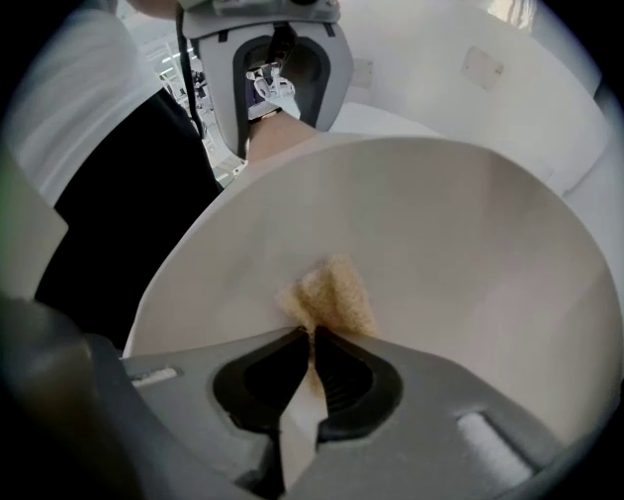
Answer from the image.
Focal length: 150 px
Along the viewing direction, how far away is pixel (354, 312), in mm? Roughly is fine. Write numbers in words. one hundred nine millimetres
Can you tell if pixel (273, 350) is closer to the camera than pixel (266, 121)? yes
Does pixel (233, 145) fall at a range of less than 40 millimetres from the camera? no
